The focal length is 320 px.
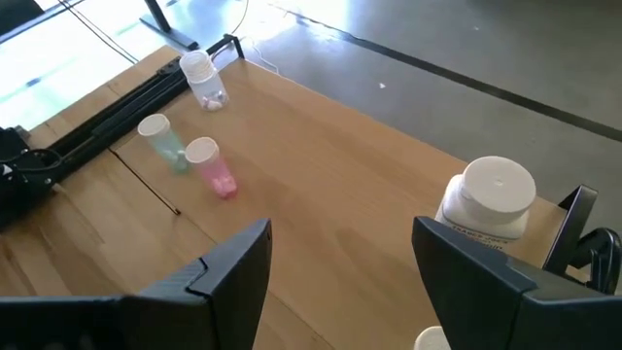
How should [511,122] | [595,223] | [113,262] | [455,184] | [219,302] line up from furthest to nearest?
[511,122] > [595,223] > [113,262] > [455,184] > [219,302]

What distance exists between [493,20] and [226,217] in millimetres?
2344

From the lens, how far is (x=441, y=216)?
21.1 cm

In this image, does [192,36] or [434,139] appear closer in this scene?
[434,139]

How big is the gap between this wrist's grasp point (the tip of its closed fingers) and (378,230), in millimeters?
162

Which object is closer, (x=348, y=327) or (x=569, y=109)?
(x=348, y=327)

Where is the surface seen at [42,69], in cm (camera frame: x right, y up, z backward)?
(-195.5, 74.9, -220.8)

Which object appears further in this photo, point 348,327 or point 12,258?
point 12,258

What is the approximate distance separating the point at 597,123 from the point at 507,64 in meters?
0.54

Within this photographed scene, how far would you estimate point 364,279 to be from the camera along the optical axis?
242mm

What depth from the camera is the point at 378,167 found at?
0.30 m

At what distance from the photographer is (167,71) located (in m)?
0.63

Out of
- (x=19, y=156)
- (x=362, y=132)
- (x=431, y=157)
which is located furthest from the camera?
(x=19, y=156)

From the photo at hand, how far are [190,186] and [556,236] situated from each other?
12.36 inches

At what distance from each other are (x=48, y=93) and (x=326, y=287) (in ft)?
8.56

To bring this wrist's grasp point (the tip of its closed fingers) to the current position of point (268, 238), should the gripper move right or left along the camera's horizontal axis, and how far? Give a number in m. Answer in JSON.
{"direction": "left", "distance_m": 0.025}

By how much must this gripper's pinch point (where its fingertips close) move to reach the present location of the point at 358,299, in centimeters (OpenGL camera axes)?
(2.0, -7.5, -12.4)

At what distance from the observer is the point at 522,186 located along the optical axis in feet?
0.58

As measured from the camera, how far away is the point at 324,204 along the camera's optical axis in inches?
11.11

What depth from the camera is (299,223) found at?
10.81 inches

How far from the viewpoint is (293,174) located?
303 millimetres

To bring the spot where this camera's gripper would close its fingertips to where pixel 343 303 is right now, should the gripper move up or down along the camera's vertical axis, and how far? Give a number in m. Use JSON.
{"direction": "down", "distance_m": 0.077}

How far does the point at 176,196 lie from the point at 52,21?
3302mm

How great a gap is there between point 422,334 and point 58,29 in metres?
3.39

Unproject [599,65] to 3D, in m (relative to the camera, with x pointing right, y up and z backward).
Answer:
(1.551, 0.602, -1.711)

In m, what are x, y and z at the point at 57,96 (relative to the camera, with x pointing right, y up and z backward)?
(-1.687, 0.508, -2.018)

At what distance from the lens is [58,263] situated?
438mm
